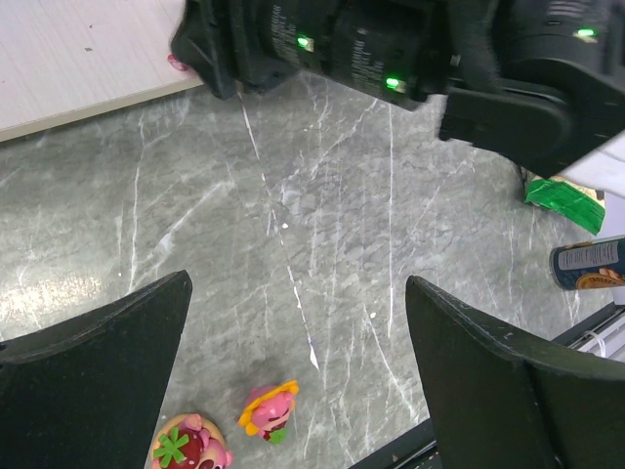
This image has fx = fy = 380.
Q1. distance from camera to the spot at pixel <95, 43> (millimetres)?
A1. Around 295 millimetres.

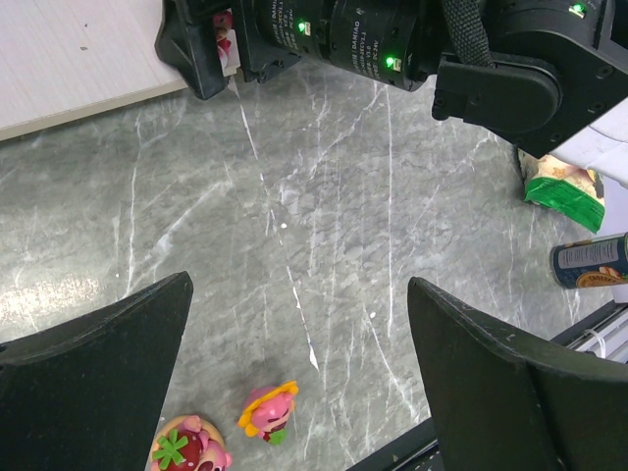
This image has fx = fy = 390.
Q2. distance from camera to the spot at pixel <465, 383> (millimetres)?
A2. Around 91 millimetres.

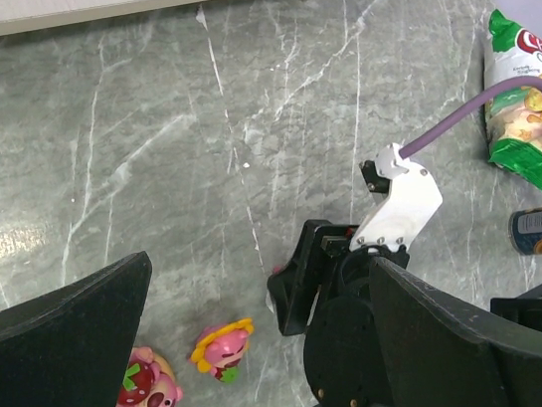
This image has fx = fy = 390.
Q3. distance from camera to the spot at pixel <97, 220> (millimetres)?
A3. Around 325 millimetres.

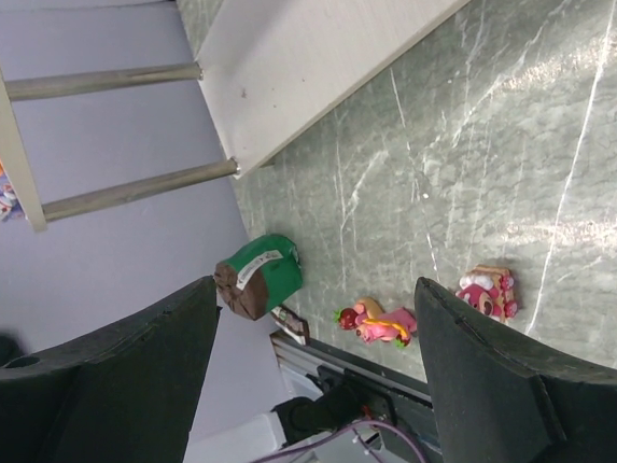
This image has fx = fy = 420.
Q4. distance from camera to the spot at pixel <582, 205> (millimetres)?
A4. Around 321 millimetres.

